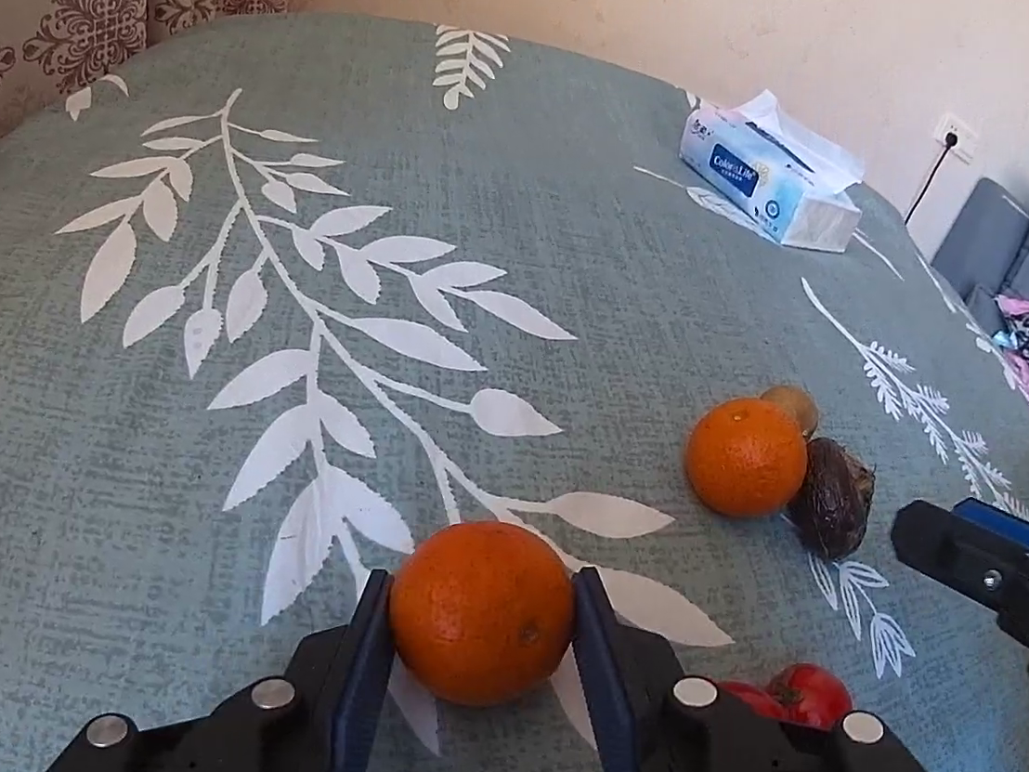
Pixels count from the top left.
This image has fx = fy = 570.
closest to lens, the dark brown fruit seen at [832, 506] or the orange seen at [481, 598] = orange
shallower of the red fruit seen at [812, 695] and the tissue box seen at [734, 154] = red fruit
